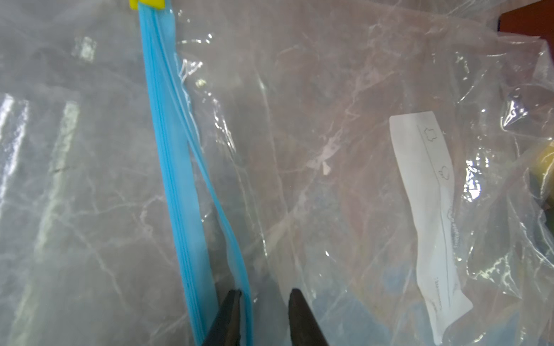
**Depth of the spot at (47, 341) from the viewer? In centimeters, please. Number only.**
6.8

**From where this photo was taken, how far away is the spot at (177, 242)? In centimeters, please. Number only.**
8.7

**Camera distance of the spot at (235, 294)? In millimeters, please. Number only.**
90

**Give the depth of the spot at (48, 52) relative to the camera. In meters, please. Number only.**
0.070

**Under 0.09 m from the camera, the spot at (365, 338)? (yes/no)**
No.

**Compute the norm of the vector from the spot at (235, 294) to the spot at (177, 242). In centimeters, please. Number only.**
2.8

